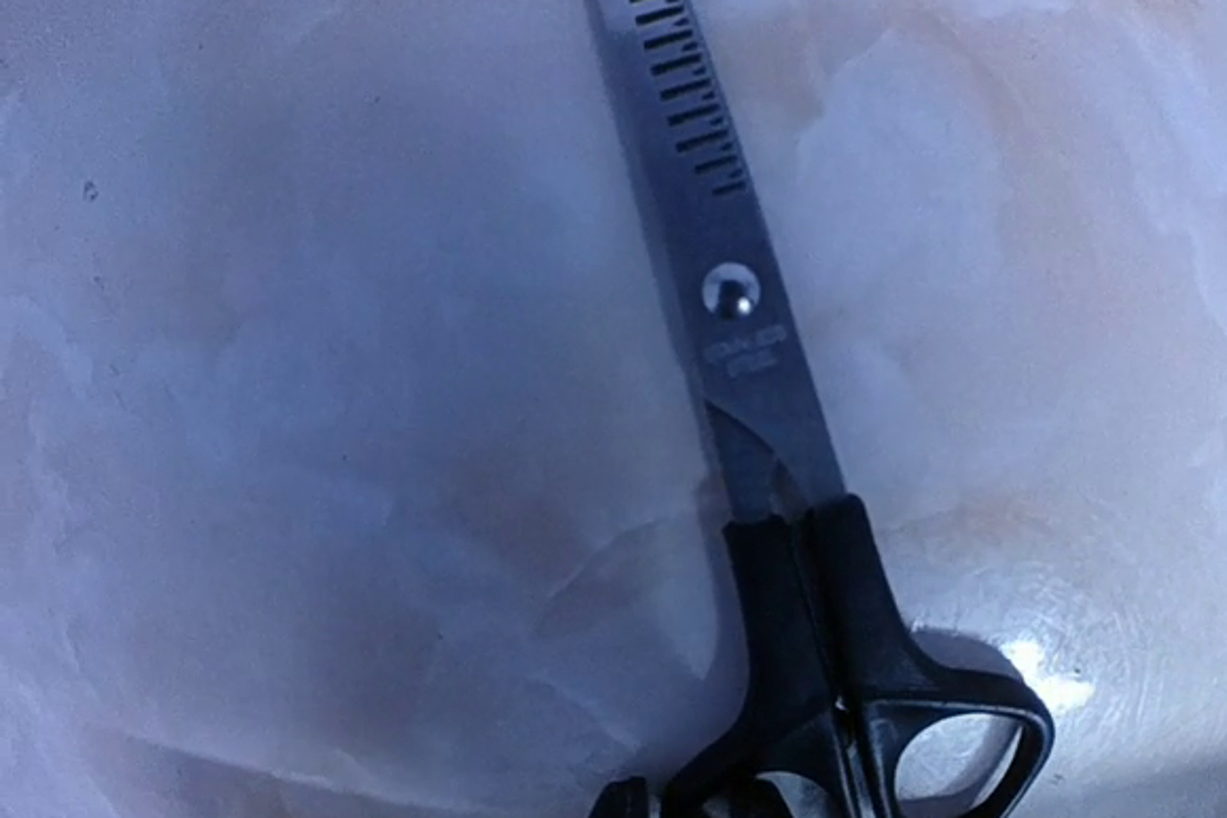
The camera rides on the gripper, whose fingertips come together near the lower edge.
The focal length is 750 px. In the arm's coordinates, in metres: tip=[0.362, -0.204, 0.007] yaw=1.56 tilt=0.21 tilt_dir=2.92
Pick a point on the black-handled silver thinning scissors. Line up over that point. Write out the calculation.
Black-handled silver thinning scissors: at (844, 691)
Going straight down, the gripper lands at: (689, 810)
Gap right in the picture ≈ 0.019 m
Gap up in the picture ≈ 0.021 m
Picture right, in the arm's axes = (cos(yaw), sin(yaw)) = (cos(1.56), sin(1.56)) = (0.011, 1.000)
Picture up, in the arm's axes = (-sin(yaw), cos(yaw)) = (-1.000, 0.011)
Move = gap right * picture right + gap up * picture up = 0.019 * (0.011, 1.000) + 0.021 * (-1.000, 0.011) = (-0.021, 0.019) m
Target = tip + move = (0.362, -0.204) + (-0.021, 0.019) = (0.341, -0.185) m
Distance to move = sqrt((-0.021)^2 + 0.019^2) = 0.028 m
Lined up before moving (within 0.02 m)? 0.028 >= 0.02, so no
